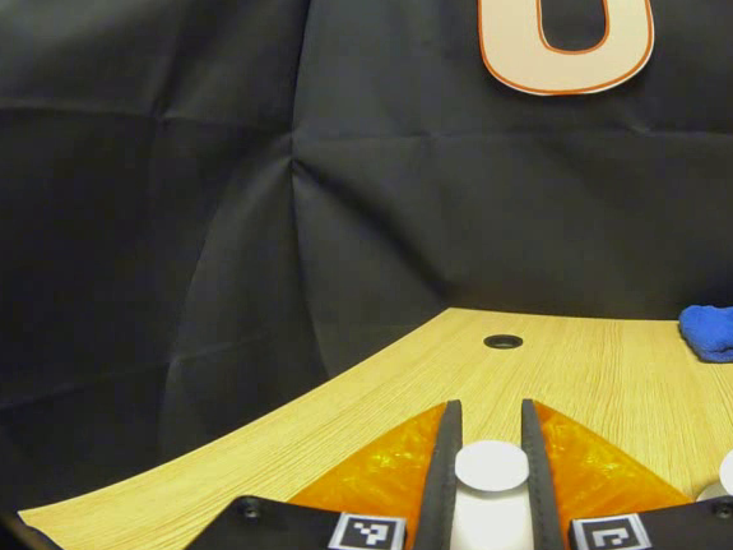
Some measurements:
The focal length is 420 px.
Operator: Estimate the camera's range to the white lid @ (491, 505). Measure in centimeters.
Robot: 8.9 cm
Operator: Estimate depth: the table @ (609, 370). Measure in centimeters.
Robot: 44.4 cm
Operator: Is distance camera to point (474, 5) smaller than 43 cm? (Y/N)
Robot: N
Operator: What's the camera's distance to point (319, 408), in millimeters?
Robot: 413 mm
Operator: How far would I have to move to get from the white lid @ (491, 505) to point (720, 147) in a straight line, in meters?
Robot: 0.632 m
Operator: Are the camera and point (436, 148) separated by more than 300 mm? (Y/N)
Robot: Y
